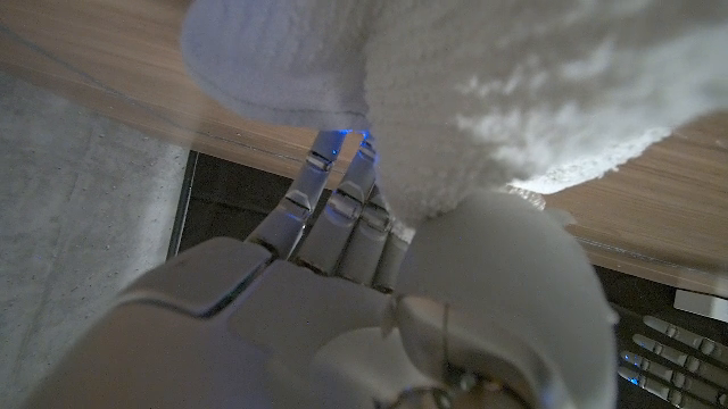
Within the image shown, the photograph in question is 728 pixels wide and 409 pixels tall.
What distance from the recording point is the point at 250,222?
2.214 feet

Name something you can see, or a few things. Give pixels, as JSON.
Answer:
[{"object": "fluffy cloth", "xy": [489, 102]}]
